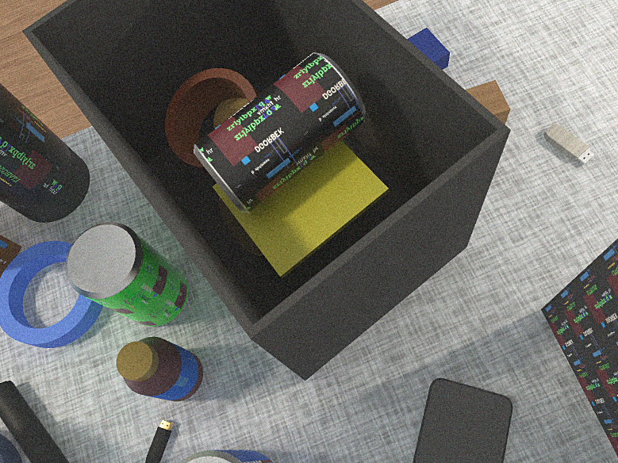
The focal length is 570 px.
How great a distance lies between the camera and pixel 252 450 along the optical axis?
1.653ft

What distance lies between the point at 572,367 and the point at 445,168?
0.212 m

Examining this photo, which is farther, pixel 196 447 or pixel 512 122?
pixel 512 122

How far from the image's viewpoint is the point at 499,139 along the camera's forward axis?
0.346 meters

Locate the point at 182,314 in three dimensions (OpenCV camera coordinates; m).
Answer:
(-0.126, 0.082, 0.565)

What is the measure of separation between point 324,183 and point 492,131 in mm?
140

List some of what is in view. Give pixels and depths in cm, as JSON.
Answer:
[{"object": "can", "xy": [126, 274], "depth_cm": 45.4}, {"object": "bottle", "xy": [159, 369], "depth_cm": 46.2}, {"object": "plug", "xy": [159, 444], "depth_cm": 51.2}]

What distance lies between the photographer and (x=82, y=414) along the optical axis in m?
0.543

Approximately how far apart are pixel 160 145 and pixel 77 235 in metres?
0.131

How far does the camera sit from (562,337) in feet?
1.611

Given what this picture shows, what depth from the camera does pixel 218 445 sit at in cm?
51.6

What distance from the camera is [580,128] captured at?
0.578 meters

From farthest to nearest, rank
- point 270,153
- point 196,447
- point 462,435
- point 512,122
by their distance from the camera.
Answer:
1. point 512,122
2. point 196,447
3. point 462,435
4. point 270,153

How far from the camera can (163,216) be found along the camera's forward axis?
35.7 centimetres

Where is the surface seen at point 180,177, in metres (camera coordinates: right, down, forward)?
(-0.139, -0.059, 0.617)

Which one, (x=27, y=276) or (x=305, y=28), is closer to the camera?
(x=305, y=28)

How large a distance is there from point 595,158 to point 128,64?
45.6 cm

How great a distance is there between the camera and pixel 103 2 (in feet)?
1.472
